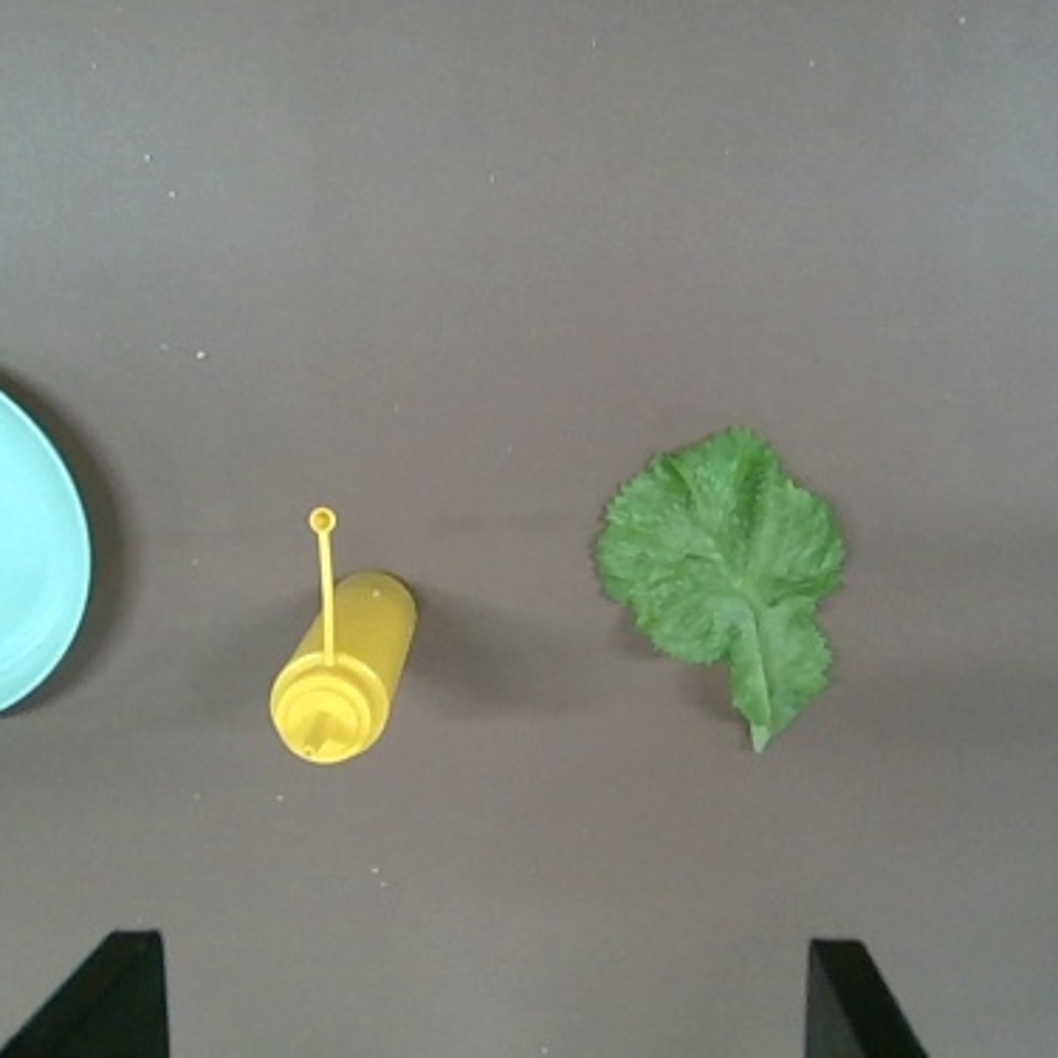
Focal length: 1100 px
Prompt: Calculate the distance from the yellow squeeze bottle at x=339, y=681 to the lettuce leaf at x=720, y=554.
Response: around 8.6 in

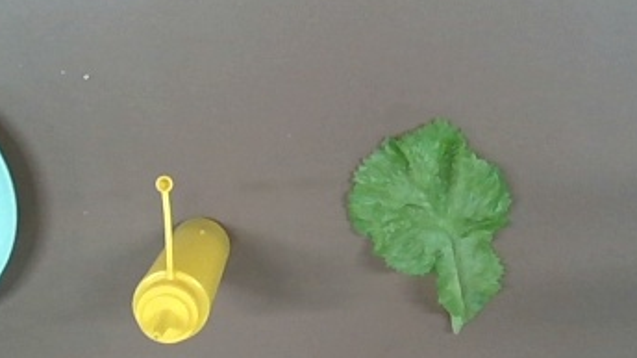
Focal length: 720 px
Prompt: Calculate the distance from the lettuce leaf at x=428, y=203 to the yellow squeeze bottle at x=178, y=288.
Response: around 8.5 in

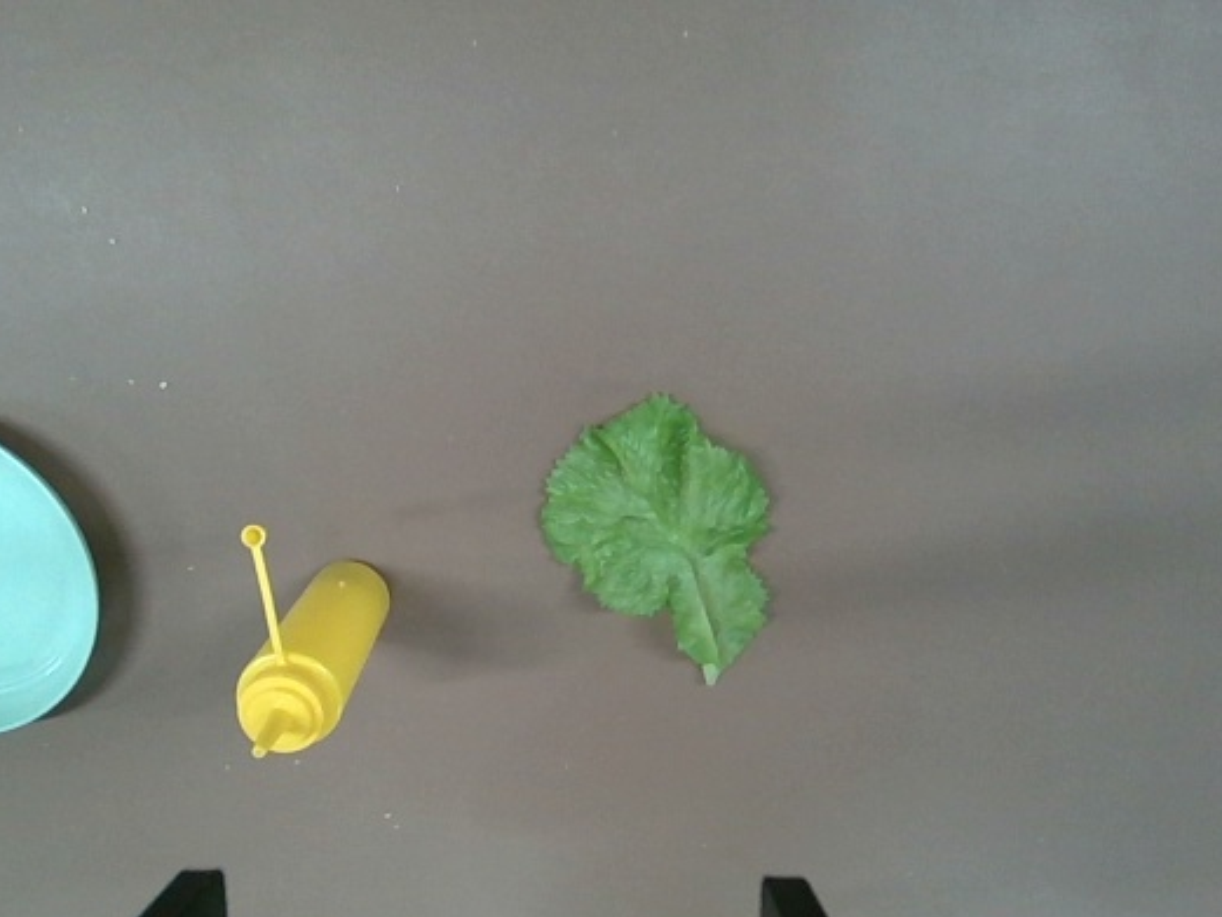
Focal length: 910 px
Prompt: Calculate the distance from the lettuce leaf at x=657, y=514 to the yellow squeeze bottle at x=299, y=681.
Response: around 8.5 in

